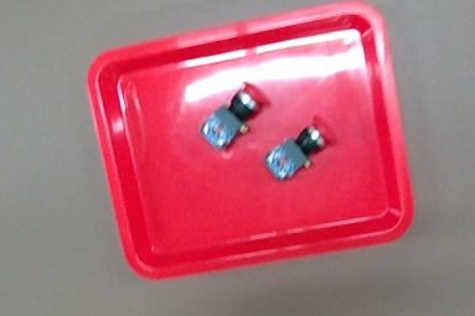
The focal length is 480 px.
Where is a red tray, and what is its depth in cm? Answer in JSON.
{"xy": [200, 208], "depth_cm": 56.9}
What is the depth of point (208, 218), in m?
0.570
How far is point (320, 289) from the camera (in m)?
0.571
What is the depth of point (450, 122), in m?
0.541
